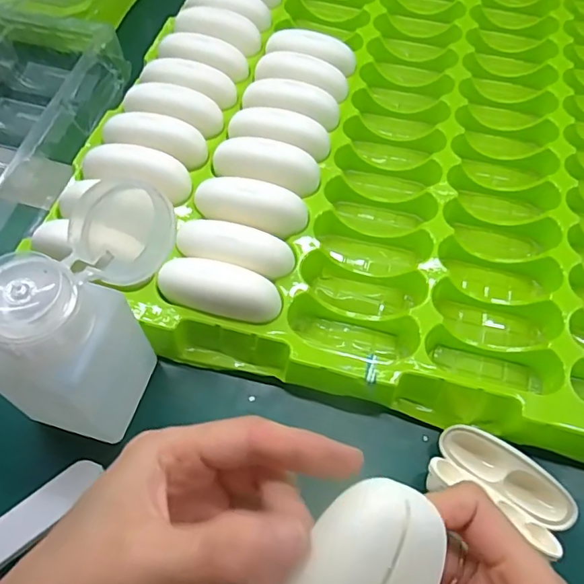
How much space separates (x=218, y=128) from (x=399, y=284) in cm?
16.0

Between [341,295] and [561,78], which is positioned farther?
[561,78]

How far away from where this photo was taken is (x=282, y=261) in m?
0.289

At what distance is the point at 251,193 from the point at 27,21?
0.252 m

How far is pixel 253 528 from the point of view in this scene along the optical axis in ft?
0.477

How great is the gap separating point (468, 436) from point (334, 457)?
11.7 cm

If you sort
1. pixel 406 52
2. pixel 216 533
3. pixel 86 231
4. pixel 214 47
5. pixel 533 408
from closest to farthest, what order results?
pixel 216 533, pixel 86 231, pixel 533 408, pixel 214 47, pixel 406 52

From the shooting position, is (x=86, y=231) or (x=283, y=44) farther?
(x=283, y=44)

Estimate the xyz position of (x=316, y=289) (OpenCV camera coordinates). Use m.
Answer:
(0.015, -0.001, 0.307)

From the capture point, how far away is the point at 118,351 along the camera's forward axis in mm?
229

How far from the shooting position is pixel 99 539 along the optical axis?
152mm

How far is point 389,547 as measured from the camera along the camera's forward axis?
14.6cm

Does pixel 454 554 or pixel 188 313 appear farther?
pixel 188 313

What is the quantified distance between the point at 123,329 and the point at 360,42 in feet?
1.027

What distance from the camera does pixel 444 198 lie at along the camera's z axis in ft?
1.067

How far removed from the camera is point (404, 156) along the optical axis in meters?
0.376

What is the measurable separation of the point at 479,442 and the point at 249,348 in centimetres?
12.8

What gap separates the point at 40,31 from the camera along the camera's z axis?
1.295 feet

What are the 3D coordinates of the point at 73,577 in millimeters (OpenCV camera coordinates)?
(-63, 82, 148)

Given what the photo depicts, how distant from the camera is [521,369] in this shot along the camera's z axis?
29.1cm

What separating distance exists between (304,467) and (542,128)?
12.64 inches

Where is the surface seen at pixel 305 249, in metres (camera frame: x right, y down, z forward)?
(0.008, -0.025, 0.302)

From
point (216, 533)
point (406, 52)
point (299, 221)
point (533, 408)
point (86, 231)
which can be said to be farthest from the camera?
point (406, 52)
